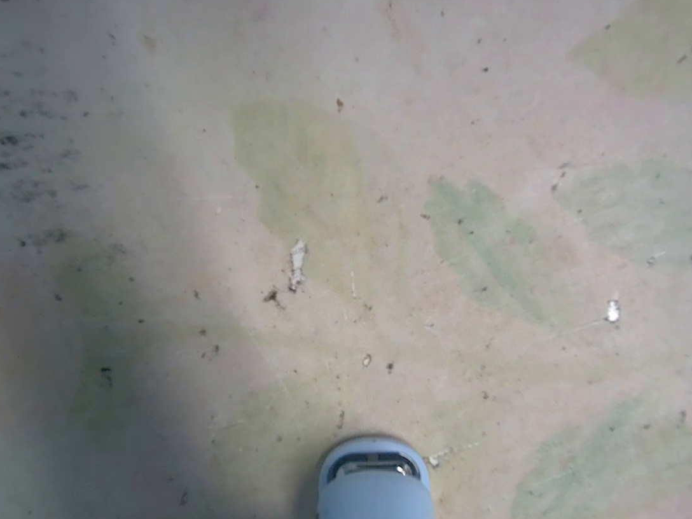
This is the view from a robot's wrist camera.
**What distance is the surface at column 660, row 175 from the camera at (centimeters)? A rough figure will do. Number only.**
10

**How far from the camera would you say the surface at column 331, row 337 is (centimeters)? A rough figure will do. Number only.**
11

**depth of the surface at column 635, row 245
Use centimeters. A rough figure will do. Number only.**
10

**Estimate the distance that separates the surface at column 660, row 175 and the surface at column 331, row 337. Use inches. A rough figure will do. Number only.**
3

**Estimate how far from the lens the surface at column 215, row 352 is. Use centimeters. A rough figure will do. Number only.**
11

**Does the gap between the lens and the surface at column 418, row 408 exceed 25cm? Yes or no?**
No

